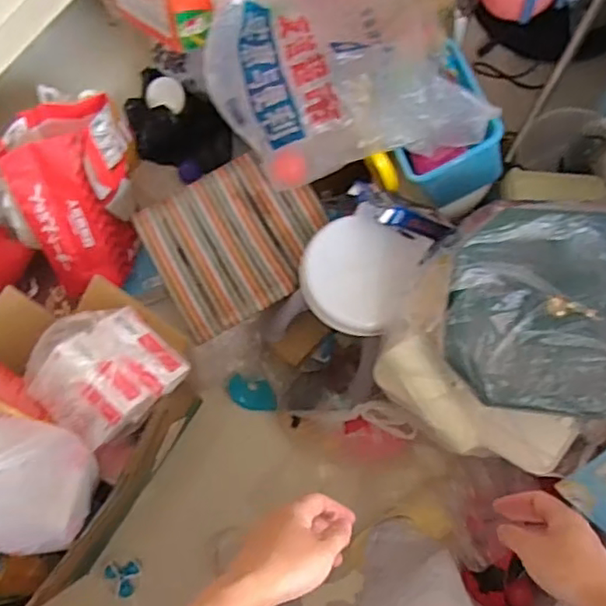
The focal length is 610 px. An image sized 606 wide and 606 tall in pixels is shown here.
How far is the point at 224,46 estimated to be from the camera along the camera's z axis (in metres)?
0.975

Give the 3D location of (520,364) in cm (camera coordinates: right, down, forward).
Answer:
(27.3, 8.0, 79.4)

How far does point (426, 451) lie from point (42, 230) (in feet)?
2.632

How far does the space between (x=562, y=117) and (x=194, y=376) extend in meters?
0.831

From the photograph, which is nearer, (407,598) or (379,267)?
(407,598)

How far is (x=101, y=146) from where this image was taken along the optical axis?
3.469ft

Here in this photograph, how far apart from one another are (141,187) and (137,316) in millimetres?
580

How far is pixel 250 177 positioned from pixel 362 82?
243 millimetres

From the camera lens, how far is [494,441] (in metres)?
0.874

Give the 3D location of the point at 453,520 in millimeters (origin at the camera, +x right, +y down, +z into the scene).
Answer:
(268, 391, 1095)

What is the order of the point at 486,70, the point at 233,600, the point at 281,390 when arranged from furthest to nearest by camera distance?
the point at 486,70 → the point at 281,390 → the point at 233,600

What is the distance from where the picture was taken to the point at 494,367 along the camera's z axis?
802 mm

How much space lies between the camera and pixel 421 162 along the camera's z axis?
3.430 feet

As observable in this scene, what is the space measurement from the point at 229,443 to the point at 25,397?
23.45 inches

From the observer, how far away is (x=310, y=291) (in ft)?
3.137

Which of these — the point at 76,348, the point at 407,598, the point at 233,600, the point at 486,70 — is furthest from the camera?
the point at 486,70

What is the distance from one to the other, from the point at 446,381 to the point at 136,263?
67.7cm

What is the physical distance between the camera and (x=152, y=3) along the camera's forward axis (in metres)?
1.079

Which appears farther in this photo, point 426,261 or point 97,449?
point 426,261

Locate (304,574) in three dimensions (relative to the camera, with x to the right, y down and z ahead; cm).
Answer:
(0.1, 19.1, 41.6)

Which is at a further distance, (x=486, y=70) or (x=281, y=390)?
(x=486, y=70)

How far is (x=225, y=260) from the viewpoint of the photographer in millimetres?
1032

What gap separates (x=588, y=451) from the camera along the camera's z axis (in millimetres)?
843
